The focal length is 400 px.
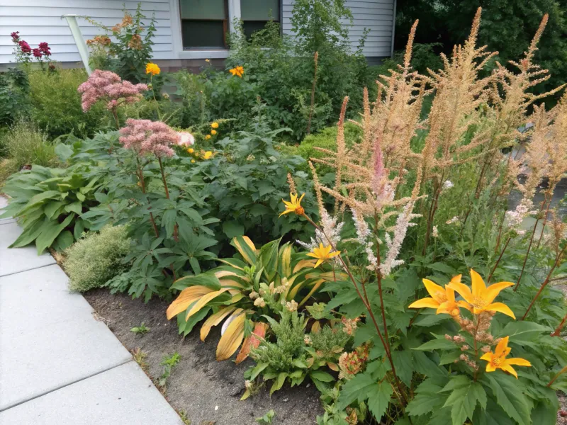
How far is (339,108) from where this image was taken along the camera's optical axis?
6.92 m

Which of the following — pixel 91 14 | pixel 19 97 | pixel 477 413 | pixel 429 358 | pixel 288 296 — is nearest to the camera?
pixel 477 413

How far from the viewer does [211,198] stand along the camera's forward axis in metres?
3.08

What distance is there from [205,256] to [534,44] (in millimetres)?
2278

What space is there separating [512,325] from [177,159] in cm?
286

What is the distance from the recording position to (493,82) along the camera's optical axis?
1993mm

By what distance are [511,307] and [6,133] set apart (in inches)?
274

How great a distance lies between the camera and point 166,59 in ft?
26.9

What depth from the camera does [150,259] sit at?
8.38 feet

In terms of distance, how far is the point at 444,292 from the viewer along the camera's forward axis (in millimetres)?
1197

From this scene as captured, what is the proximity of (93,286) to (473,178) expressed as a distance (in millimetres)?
2789

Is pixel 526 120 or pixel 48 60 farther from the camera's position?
pixel 48 60

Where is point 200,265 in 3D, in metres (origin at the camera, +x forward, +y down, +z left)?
(3.00, 0.40, 0.62)

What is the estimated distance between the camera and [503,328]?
141cm

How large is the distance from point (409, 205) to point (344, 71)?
5.95 m

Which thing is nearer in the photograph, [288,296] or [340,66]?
[288,296]

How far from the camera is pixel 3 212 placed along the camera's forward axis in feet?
14.0

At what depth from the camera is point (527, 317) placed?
1628mm

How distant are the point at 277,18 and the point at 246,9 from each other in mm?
803

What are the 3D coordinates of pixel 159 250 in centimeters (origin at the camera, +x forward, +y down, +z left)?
(258, 24, 80)

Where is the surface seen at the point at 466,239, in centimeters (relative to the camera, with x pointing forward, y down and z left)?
(198, 14, -90)

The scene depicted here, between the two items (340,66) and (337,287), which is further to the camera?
(340,66)

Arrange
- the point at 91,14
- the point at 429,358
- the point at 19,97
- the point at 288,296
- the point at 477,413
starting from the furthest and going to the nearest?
1. the point at 91,14
2. the point at 19,97
3. the point at 288,296
4. the point at 429,358
5. the point at 477,413
